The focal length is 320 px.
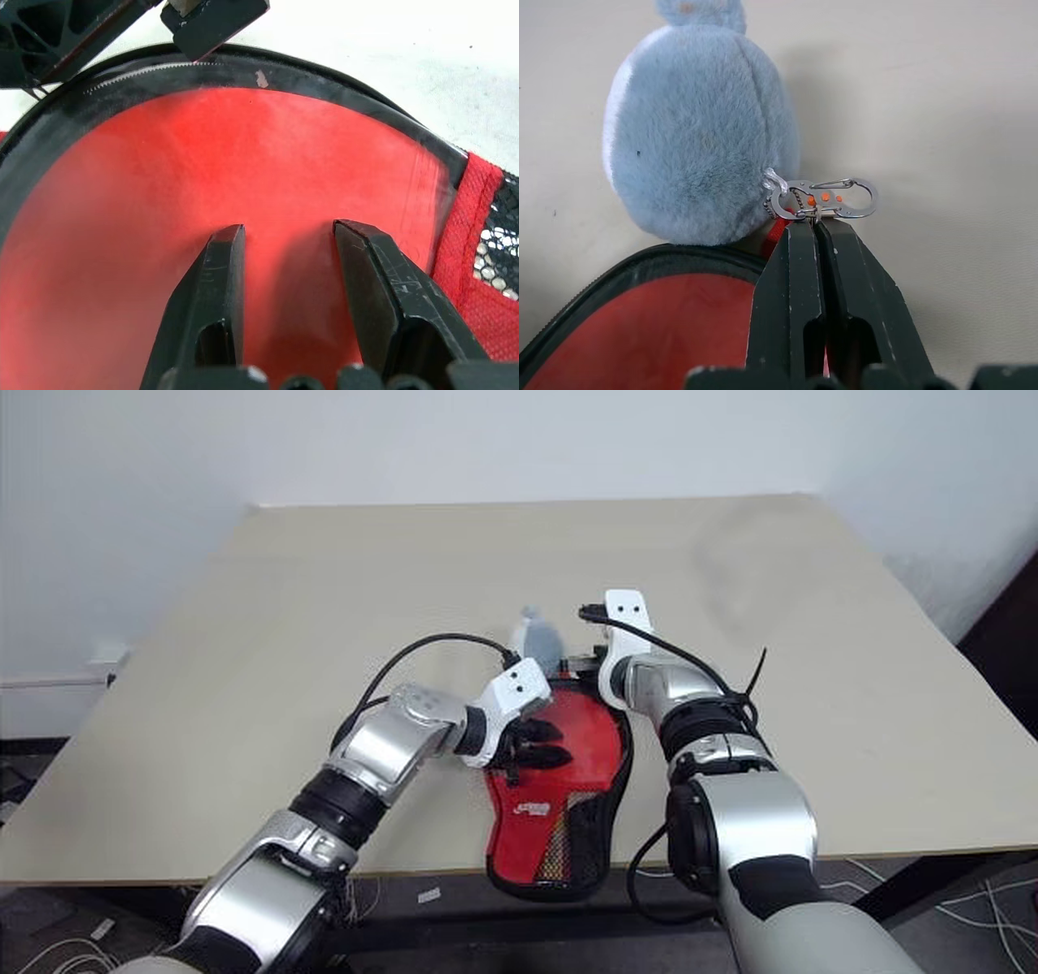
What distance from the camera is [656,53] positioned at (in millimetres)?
95

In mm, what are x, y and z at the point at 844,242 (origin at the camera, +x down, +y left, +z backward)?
(11, -17, -76)

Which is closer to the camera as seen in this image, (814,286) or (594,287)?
(814,286)

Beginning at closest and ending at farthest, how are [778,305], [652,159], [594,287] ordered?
[778,305], [652,159], [594,287]

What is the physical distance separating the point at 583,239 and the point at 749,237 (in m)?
0.100

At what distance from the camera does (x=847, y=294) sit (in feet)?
0.207

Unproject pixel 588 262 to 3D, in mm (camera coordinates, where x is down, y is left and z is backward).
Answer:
(33, 92, -157)

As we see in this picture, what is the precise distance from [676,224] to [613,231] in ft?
0.248

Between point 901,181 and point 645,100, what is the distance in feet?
0.301

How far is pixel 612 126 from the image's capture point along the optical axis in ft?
0.317

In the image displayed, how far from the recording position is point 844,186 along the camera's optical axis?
0.357ft

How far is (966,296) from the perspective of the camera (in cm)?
10.1

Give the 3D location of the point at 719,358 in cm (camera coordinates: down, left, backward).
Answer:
(5.8, 1.9, -11.3)

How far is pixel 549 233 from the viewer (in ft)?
0.560

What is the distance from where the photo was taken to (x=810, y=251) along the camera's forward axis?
74 millimetres

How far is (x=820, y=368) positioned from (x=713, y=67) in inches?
3.30

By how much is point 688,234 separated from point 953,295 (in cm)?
8.8

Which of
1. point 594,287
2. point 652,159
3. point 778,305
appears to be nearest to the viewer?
point 778,305

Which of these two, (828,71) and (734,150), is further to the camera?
(828,71)

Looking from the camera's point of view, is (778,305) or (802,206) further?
(802,206)

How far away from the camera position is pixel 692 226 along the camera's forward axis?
0.335 feet

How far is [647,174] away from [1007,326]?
118 millimetres

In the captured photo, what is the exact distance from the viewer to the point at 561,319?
0.444 feet
